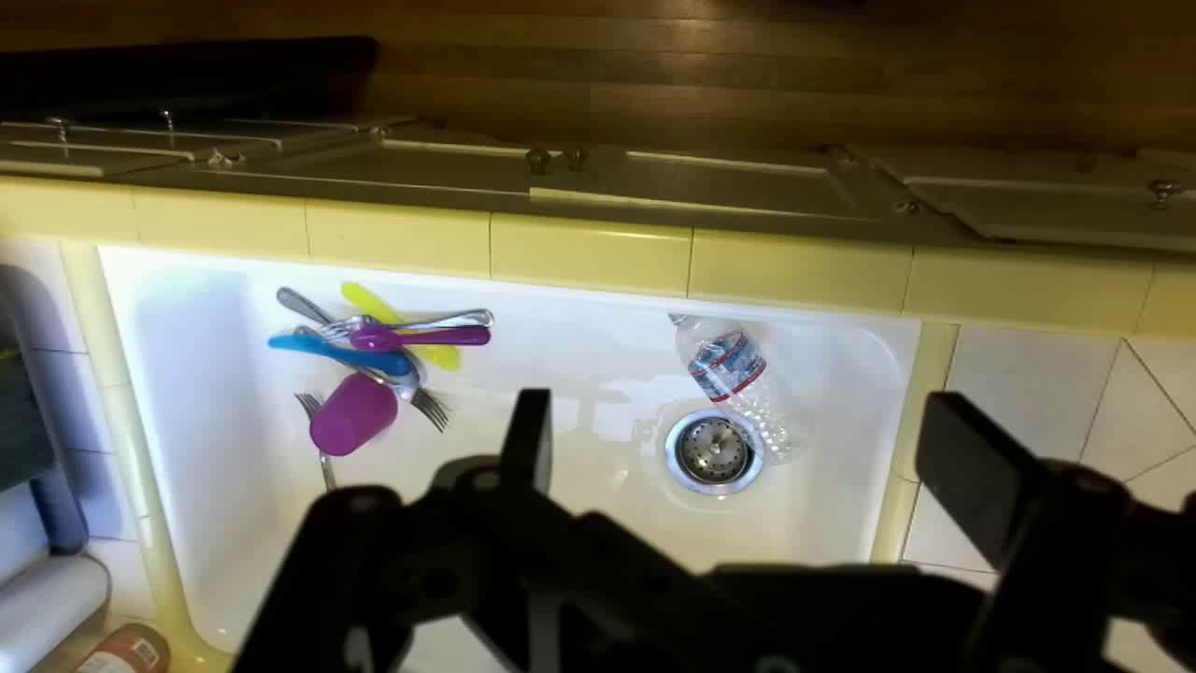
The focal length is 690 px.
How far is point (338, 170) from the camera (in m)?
0.727
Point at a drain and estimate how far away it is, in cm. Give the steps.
Pixel: (712, 459)
Edges: (664, 452), (753, 452)
Apparent span = 753 - 664 = 89 px
Real span ≈ 9.8 cm
Depth = focal length · real span / apparent span = 690 · 9.8 / 89 = 76.0 cm
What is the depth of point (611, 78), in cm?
133.2
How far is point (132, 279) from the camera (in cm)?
63.6
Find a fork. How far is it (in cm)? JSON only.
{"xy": [334, 330], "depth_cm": 78.4}
